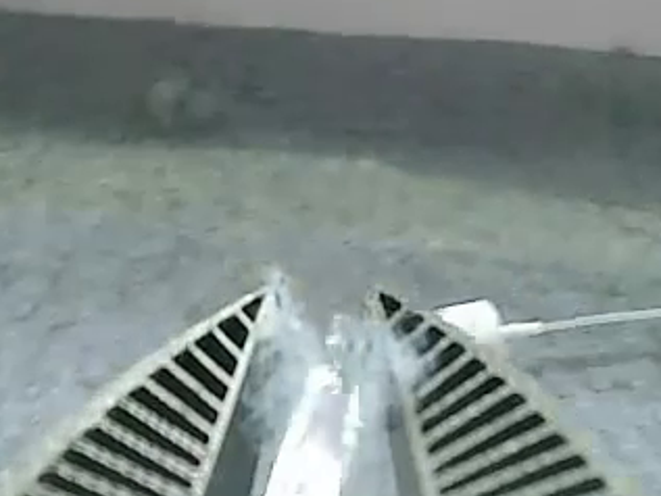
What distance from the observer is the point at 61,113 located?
425 mm

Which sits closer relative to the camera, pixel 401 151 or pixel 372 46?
pixel 401 151

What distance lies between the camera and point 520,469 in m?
0.098

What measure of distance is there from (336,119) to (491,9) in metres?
0.120

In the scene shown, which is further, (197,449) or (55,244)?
(55,244)

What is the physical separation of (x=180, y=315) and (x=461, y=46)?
0.251m

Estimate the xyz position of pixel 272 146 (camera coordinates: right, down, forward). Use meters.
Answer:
(-0.026, -0.045, 0.420)

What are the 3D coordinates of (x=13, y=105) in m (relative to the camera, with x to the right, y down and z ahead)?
(-0.144, -0.065, 0.427)

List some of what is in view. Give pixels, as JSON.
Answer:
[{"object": "empty bottle", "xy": [297, 484]}]

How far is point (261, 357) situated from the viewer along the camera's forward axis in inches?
4.61

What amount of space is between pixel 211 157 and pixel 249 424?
0.998 feet

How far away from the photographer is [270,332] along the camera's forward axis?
0.119 meters

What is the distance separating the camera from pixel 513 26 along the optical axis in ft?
1.648

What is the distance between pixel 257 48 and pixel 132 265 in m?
0.180

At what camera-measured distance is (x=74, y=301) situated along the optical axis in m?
0.333

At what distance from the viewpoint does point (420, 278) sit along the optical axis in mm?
361

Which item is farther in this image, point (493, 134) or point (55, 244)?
point (493, 134)

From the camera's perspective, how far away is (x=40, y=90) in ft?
1.439
